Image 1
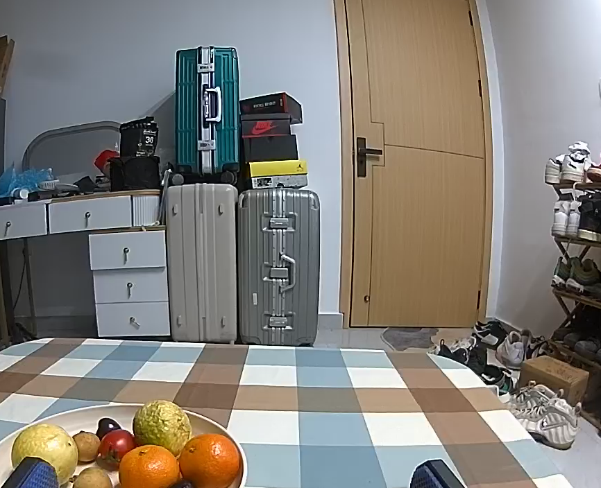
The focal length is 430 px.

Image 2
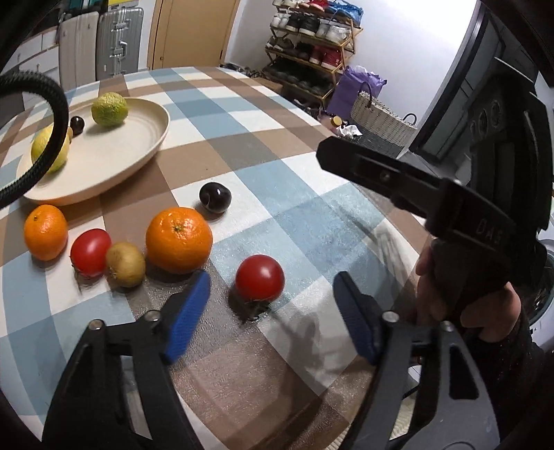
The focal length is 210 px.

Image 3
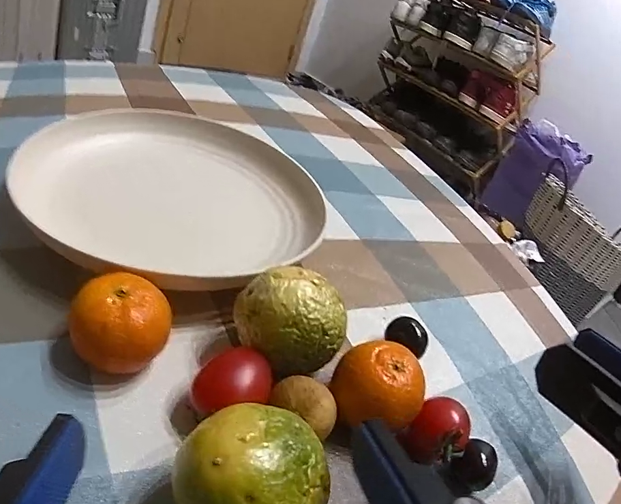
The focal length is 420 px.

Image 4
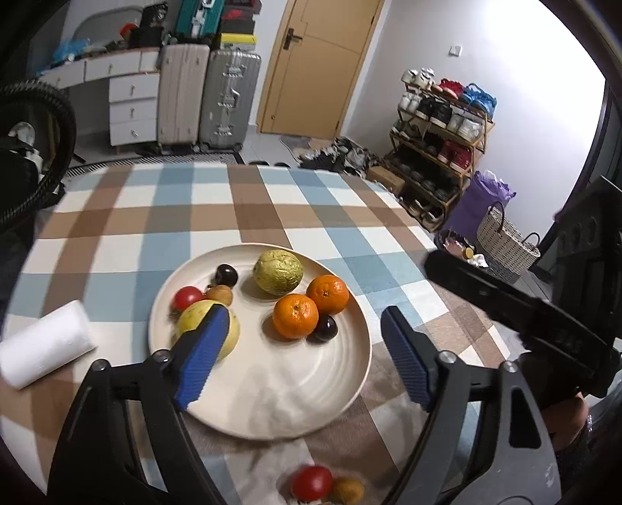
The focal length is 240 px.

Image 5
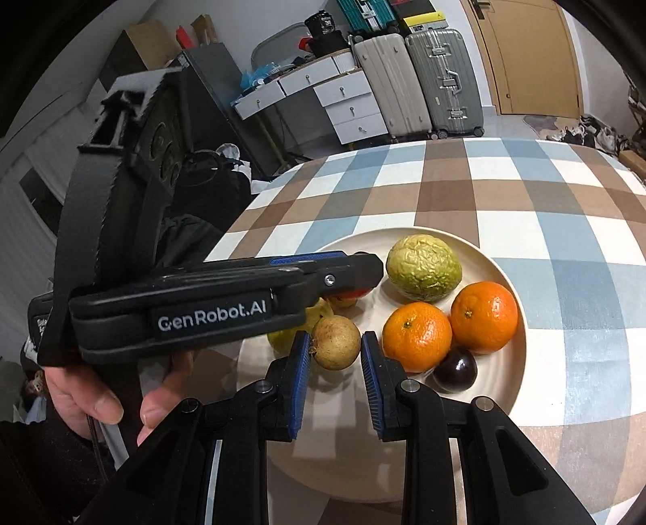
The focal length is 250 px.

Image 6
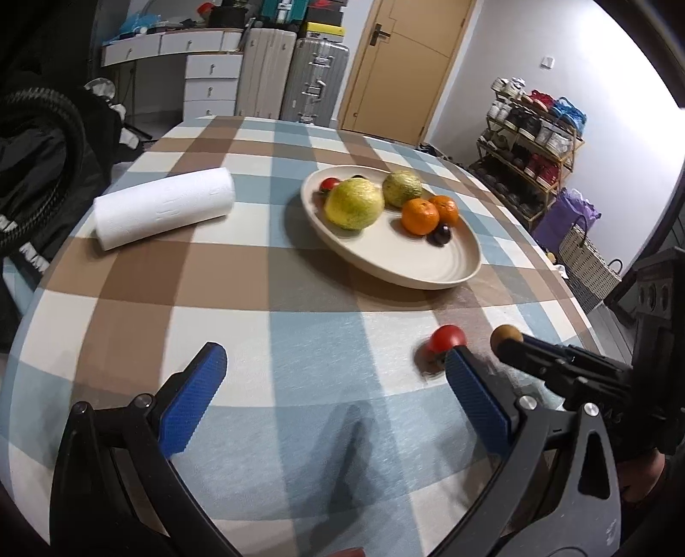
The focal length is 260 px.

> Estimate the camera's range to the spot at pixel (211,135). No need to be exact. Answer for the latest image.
0.4 m
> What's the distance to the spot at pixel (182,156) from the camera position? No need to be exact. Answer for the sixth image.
0.3 m
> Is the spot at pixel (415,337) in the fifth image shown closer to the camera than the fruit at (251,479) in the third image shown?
no
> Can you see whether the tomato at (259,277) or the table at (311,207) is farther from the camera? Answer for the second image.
the table
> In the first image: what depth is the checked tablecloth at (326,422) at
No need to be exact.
0.4 m
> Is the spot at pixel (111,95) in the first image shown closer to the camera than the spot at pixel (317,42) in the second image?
no
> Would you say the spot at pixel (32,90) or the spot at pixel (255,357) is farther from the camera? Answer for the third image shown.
the spot at pixel (32,90)
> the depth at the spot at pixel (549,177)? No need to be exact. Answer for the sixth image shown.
1.1 m
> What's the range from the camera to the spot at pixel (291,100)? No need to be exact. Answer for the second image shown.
1.5 m
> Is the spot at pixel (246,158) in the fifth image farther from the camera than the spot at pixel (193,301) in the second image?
yes
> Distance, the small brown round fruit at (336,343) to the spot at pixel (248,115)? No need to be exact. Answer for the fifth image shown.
1.9 m
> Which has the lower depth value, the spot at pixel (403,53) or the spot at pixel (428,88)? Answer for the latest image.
the spot at pixel (403,53)
